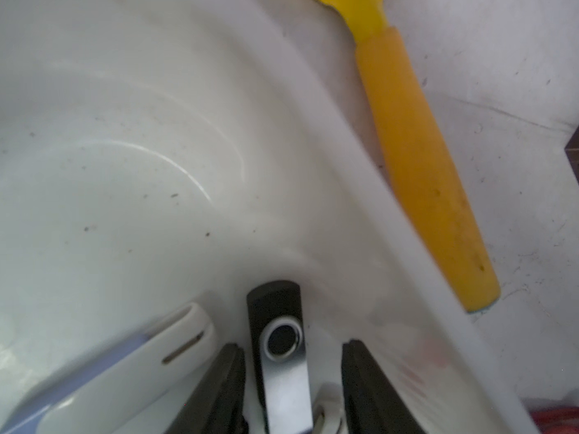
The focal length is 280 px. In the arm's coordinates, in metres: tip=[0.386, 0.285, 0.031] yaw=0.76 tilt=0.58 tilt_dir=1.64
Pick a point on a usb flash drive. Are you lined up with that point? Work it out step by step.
Usb flash drive: at (279, 356)
Spot straight below the gripper: (290, 354)
Error right in the picture ≈ -0.004 m
Error up in the picture ≈ 0.000 m
Picture right, in the arm's axes = (cos(yaw), sin(yaw)) = (cos(0.76), sin(0.76)) = (0.725, 0.689)
Picture up, in the arm's axes = (-sin(yaw), cos(yaw)) = (-0.689, 0.725)
Move = error right · picture right + error up · picture up = -0.004 · (0.725, 0.689) + 0.000 · (-0.689, 0.725) = (-0.003, -0.003) m
Goal = tip + move = (0.386, 0.285) + (-0.003, -0.003) = (0.383, 0.282) m
Length of the move = √((-0.003)² + (-0.003)²) = 0.004 m
Lined up (within 0.02 m)? 0.004 < 0.02, so yes
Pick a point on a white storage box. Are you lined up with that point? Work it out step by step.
White storage box: at (114, 128)
Spot straight below the gripper: (290, 354)
Error right in the picture ≈ -0.053 m
Error up in the picture ≈ 0.069 m
Picture right, in the arm's axes = (cos(yaw), sin(yaw)) = (cos(0.76), sin(0.76)) = (0.725, 0.689)
Picture up, in the arm's axes = (-sin(yaw), cos(yaw)) = (-0.689, 0.725)
Move = error right · picture right + error up · picture up = -0.053 · (0.725, 0.689) + 0.069 · (-0.689, 0.725) = (-0.086, 0.014) m
Goal = tip + move = (0.386, 0.285) + (-0.086, 0.014) = (0.300, 0.299) m
Length of the move = √((-0.086)² + 0.014²) = 0.087 m
Lined up (within 0.02 m)? 0.087 ≥ 0.02, so no
